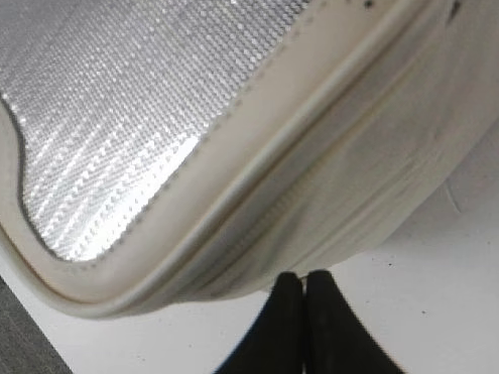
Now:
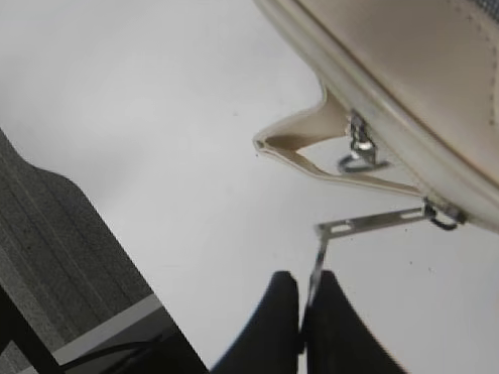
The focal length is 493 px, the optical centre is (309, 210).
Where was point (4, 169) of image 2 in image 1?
hidden
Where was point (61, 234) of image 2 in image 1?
hidden
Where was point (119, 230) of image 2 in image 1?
[11, 285]
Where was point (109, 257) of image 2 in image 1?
hidden
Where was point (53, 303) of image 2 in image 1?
hidden
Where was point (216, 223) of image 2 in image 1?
hidden
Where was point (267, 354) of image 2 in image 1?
on the gripper
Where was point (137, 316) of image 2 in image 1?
hidden
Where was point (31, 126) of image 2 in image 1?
out of view
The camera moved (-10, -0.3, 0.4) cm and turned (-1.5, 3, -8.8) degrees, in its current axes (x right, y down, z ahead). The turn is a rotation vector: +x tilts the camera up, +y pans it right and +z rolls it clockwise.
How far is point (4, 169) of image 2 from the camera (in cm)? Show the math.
Same point in image 1: hidden, so can't triangulate
Depth by eye ~ 143.7 cm
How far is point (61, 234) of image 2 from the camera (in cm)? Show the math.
Same point in image 1: hidden, so can't triangulate
Depth by eye ~ 134.7 cm
